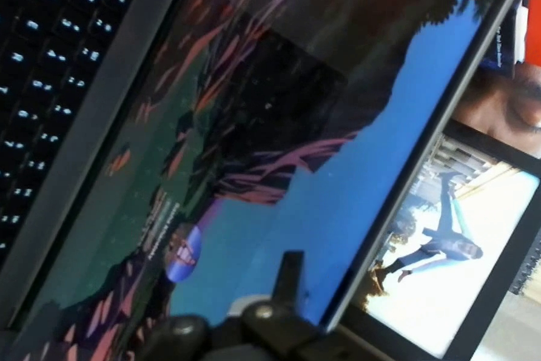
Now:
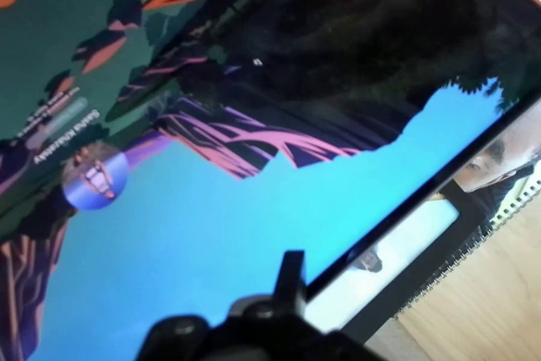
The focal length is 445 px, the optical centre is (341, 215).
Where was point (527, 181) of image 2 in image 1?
out of view
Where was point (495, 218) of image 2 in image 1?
out of view
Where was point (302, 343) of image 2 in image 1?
on the gripper
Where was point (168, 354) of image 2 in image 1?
on the gripper
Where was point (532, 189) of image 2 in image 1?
out of view
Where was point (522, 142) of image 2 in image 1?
out of view
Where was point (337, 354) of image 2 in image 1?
on the gripper
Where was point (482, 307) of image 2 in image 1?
out of view
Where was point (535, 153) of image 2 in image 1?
out of view
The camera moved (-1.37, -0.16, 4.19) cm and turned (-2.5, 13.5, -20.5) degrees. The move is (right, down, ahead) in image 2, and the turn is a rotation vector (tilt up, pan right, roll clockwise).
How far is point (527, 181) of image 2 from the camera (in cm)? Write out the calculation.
Same point in image 1: out of view, so can't triangulate
Estimated depth ≈ 41.1 cm
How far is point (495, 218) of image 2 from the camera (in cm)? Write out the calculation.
Same point in image 1: out of view, so can't triangulate
Estimated depth ≈ 40.7 cm
